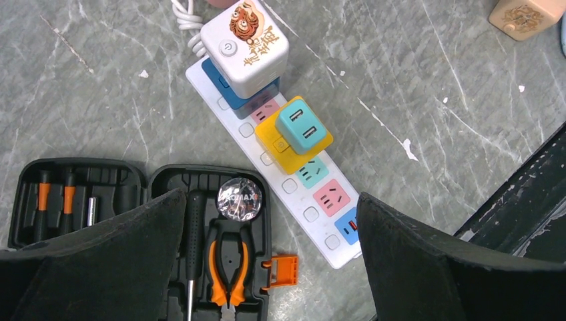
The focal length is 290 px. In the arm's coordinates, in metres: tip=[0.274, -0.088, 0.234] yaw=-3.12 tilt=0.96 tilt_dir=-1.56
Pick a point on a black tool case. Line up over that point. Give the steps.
Black tool case: pixel (111, 180)
Spot straight below the gripper: (274, 189)
Gap right in the image ≈ -0.201 m
Gap up in the image ≈ 0.008 m
Image right, in the arm's axes = (cos(yaw), sin(yaw)) = (cos(-3.12), sin(-3.12)) = (-1.000, -0.022)
Image up, in the arm's axes = (-sin(yaw), cos(yaw)) = (0.022, -1.000)
Move = gap right × image right + gap up × image up = -0.201 × (-1.000, -0.022) + 0.008 × (0.022, -1.000) = (0.201, -0.004) m
Target = tip + move = (0.274, -0.088) + (0.201, -0.004) = (0.475, -0.092) m
Length of the move = √(0.201² + (-0.004)²) = 0.201 m
Lined up to begin with (within 0.02 m)? 0.201 ≥ 0.02, so no
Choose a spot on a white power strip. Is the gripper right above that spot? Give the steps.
White power strip: pixel (331, 195)
Spot straight below the gripper: (274, 189)
Gap right in the image ≈ 0.068 m
Gap up in the image ≈ -0.006 m
Image right, in the arm's axes = (cos(yaw), sin(yaw)) = (cos(-3.12), sin(-3.12)) = (-1.000, -0.022)
Image up, in the arm's axes = (-sin(yaw), cos(yaw)) = (0.022, -1.000)
Move = gap right × image right + gap up × image up = 0.068 × (-1.000, -0.022) + (-0.006) × (0.022, -1.000) = (-0.068, 0.005) m
Target = tip + move = (0.274, -0.088) + (-0.068, 0.005) = (0.206, -0.083) m
Length of the move = √((-0.068)² + 0.005²) = 0.068 m
Lined up (within 0.02 m)? 0.068 ≥ 0.02, so no
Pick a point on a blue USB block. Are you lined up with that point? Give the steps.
Blue USB block: pixel (300, 126)
Spot straight below the gripper: (274, 189)
Gap right in the image ≈ 0.021 m
Gap up in the image ≈ 0.055 m
Image right, in the arm's axes = (cos(yaw), sin(yaw)) = (cos(-3.12), sin(-3.12)) = (-1.000, -0.022)
Image up, in the arm's axes = (-sin(yaw), cos(yaw)) = (0.022, -1.000)
Move = gap right × image right + gap up × image up = 0.021 × (-1.000, -0.022) + 0.055 × (0.022, -1.000) = (-0.020, -0.055) m
Target = tip + move = (0.274, -0.088) + (-0.020, -0.055) = (0.254, -0.143) m
Length of the move = √((-0.020)² + (-0.055)²) = 0.059 m
Lined up (within 0.02 m)? 0.059 ≥ 0.02, so no
